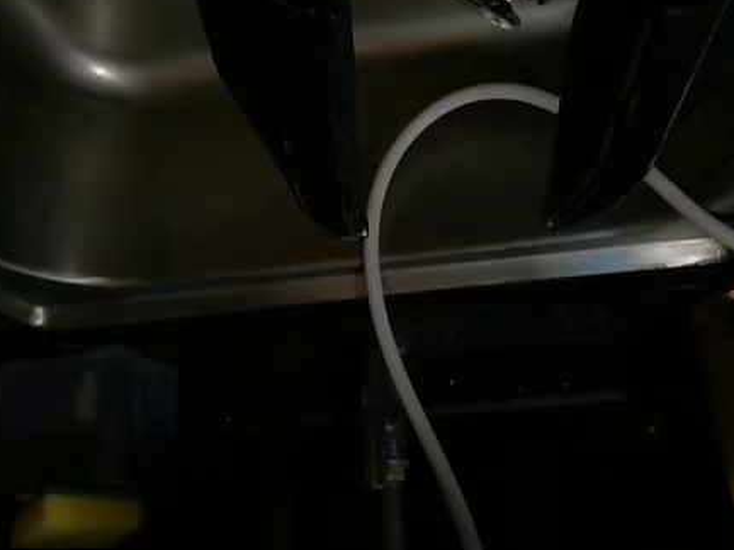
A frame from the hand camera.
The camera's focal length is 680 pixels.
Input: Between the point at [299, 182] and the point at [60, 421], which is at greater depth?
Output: point at [60, 421]
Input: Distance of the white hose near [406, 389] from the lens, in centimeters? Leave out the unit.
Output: 44.0
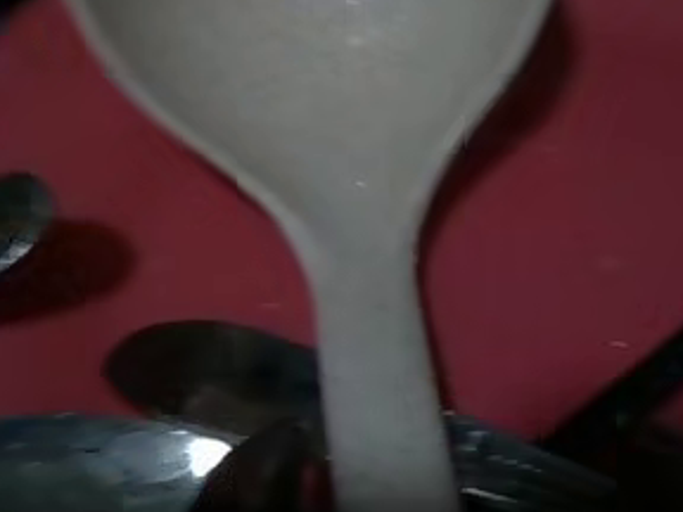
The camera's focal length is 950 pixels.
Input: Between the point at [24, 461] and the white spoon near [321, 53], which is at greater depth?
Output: white spoon near [321, 53]
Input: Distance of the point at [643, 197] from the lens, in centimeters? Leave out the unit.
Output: 15.4
